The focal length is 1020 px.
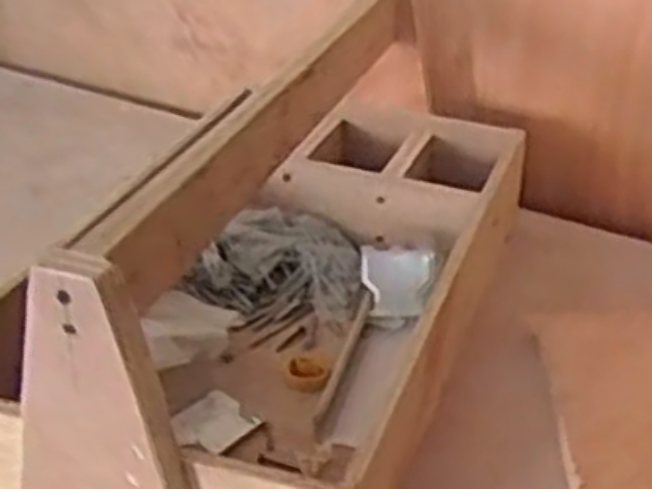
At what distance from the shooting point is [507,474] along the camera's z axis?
2.086 ft

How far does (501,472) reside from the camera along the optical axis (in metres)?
0.638

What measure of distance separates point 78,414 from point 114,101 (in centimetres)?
65.7

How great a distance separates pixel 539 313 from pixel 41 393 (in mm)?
408

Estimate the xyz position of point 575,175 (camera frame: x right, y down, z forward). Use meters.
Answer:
(0.224, -0.062, 0.905)

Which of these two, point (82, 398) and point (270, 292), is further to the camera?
point (270, 292)

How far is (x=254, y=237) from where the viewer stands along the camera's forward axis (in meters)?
0.804

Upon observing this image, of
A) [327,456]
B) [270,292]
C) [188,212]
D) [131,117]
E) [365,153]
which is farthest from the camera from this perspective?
[131,117]

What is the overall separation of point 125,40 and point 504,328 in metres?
0.624

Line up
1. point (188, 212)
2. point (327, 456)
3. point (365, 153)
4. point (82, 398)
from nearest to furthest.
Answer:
1. point (82, 398)
2. point (188, 212)
3. point (327, 456)
4. point (365, 153)

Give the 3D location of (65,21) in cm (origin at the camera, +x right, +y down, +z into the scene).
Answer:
(-27.2, -23.5, 112.2)

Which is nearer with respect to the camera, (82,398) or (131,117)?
(82,398)

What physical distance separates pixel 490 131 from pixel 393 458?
35.5cm

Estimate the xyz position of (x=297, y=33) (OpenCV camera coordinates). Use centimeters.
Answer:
(-2.8, -21.4, 105.7)

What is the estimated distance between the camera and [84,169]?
3.304 ft

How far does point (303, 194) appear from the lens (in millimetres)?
849

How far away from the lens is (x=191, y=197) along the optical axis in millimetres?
553

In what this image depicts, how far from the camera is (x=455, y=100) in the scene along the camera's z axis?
95.2 centimetres

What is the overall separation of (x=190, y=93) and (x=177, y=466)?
643 millimetres

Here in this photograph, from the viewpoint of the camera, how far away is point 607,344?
0.735 metres

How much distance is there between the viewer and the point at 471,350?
73.6 centimetres

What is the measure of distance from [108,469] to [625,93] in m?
0.556
